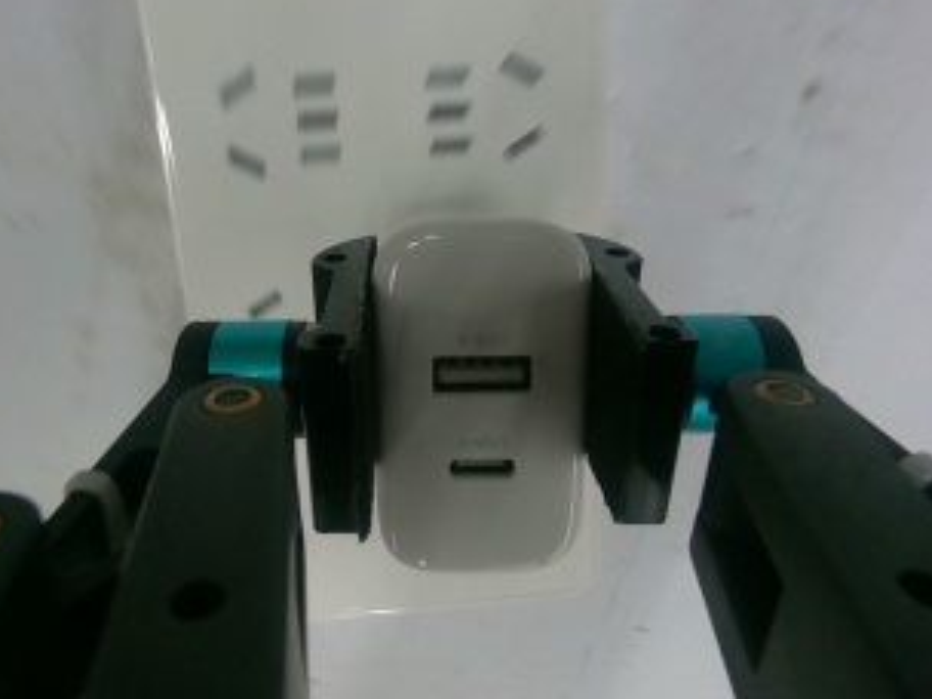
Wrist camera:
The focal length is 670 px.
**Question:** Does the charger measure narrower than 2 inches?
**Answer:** Yes.

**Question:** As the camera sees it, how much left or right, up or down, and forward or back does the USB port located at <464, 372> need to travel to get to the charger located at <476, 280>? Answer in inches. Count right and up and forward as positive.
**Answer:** 0.1, 0.5, 0.1

